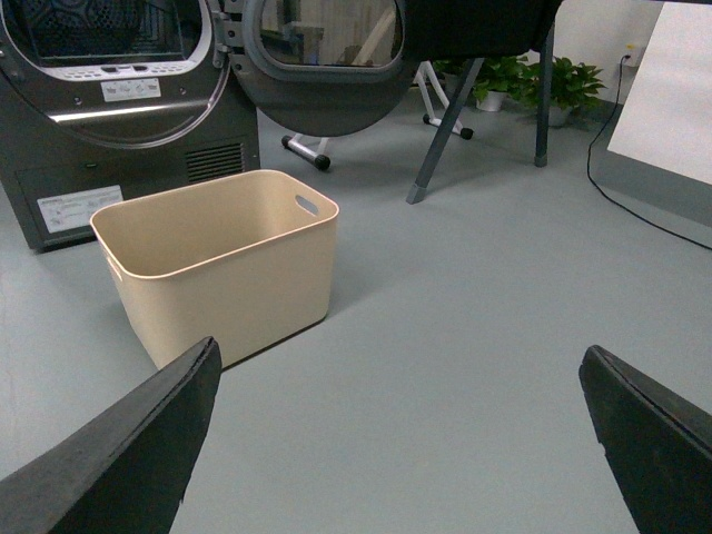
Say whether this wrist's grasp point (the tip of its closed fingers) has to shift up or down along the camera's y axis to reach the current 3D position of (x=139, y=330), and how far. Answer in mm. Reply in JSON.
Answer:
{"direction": "down", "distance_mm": 79}

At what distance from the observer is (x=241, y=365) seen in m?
0.83

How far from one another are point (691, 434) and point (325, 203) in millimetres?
822

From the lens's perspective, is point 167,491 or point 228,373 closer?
point 167,491

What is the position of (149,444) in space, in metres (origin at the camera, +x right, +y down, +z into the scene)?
(-0.034, 0.028, 0.073)

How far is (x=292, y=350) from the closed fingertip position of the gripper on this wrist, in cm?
78.9

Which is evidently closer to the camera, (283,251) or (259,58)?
(283,251)

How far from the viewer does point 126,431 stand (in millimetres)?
69

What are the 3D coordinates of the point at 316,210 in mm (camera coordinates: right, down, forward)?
(-82, -132, 938)

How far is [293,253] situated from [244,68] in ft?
2.12

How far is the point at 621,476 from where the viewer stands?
0.09 m

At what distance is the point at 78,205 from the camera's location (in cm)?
109.8

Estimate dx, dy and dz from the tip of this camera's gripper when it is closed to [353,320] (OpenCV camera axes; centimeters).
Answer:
(-1.5, 8.4, 85.9)

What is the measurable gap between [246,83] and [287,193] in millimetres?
415

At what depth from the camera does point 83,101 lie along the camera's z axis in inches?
40.34

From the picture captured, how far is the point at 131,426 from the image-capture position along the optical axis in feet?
0.23

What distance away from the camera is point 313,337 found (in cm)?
90.6

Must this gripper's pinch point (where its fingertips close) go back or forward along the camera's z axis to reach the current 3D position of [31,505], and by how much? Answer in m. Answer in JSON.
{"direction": "back", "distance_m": 0.046}

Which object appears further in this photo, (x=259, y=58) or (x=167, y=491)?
(x=259, y=58)

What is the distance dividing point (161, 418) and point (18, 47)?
1253 millimetres

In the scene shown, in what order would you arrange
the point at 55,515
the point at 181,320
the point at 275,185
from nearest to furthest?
the point at 55,515 < the point at 181,320 < the point at 275,185

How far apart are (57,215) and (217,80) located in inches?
20.70

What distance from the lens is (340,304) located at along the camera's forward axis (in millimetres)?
1009

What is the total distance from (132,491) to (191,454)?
0.02m

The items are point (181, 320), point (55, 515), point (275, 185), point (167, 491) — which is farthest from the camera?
point (275, 185)

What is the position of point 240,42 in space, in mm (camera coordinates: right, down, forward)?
(-290, -584, 1117)

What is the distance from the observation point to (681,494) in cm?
7.4
